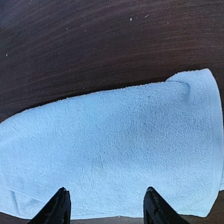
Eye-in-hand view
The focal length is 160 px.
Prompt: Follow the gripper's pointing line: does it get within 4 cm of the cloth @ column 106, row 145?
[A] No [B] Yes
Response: B

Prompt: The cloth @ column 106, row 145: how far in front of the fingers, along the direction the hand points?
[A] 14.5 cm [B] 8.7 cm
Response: B

